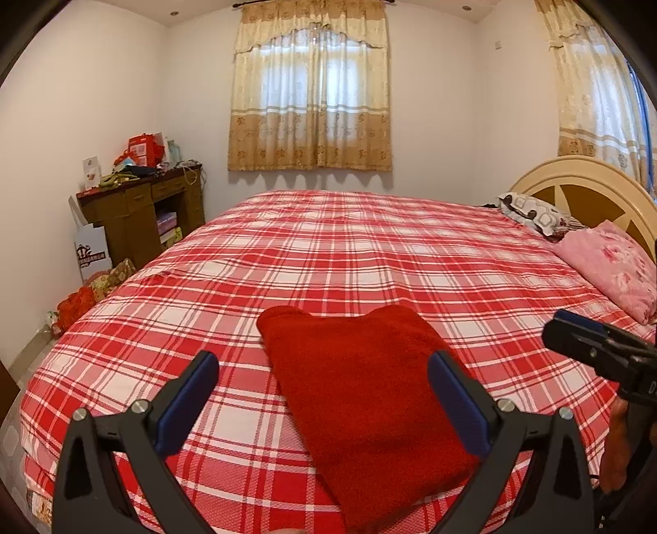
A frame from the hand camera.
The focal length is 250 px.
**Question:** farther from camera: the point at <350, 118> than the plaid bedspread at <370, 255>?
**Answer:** Yes

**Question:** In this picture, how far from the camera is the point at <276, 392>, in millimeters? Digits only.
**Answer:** 263

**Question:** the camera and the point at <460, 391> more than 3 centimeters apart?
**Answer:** Yes

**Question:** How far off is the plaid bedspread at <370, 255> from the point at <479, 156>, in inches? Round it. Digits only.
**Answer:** 90

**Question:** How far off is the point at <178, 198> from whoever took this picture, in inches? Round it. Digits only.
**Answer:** 75

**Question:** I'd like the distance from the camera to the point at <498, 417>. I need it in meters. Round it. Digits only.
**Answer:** 0.06

